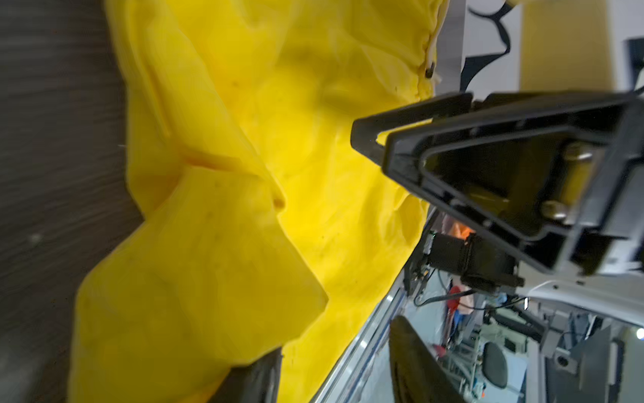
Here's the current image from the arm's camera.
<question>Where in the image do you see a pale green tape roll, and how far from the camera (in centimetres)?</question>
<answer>I don't see any pale green tape roll in this image.</answer>
<question>Say the depth of the bright yellow fabric shorts at (275, 126). Measure in centimetres. Answer in a sentence.</question>
<answer>The bright yellow fabric shorts at (275, 126) appear at a camera distance of 13.7 cm.</answer>
<question>Guess how far point (596, 80) is from the lens. Measure in centimetres. Answer in a sentence.</question>
<answer>The estimated depth of point (596, 80) from the camera is 10.0 cm.</answer>
